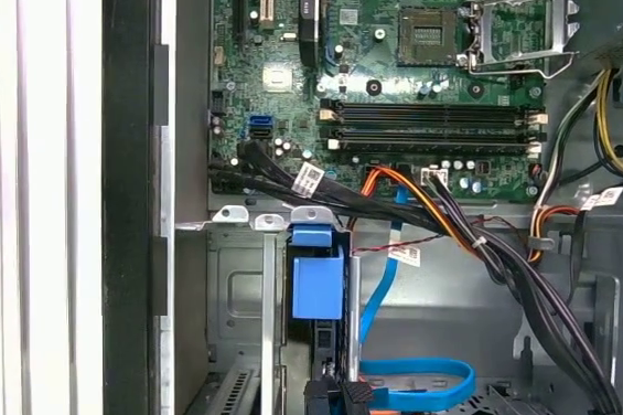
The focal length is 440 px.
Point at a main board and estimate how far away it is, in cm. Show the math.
Pixel: (337, 59)
Edge pixels: (212, 78), (543, 83)
Size in pixels = sqrt((543 - 212)^2 + (83 - 78)^2) = 331 px
Physical size ≈ 24.4 cm
Distance = focal length * physical size / size in pixels = 440 * 24.4 / 331 = 32.4 cm
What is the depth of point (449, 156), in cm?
31.7
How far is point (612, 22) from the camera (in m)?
0.260
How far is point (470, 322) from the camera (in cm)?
34.6
